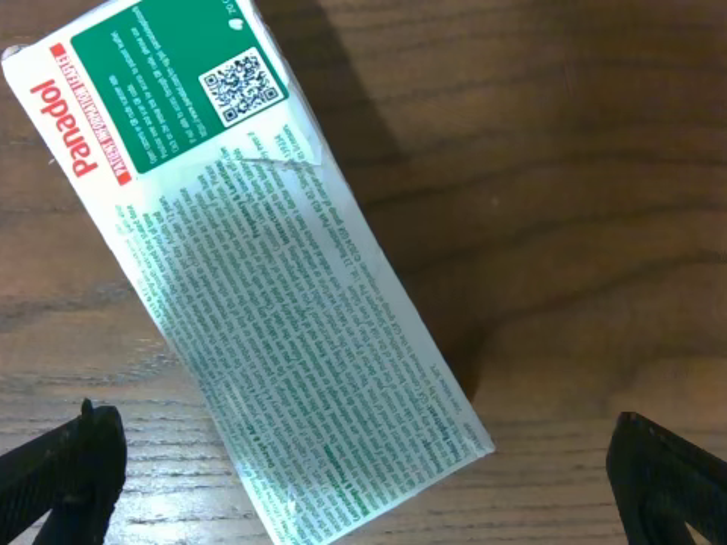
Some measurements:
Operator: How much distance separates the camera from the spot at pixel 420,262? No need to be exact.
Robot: 5 inches
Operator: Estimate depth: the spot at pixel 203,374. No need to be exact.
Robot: 4 inches
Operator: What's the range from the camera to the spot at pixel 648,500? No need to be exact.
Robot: 3 inches
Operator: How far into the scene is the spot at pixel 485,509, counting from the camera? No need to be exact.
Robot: 5 inches
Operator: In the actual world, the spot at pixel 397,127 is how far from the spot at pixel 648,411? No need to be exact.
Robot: 4 inches
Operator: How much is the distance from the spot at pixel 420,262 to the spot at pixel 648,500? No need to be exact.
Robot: 3 inches
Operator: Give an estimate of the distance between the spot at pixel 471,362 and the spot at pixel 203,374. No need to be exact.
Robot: 3 inches
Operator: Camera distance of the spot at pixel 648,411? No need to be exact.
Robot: 5 inches
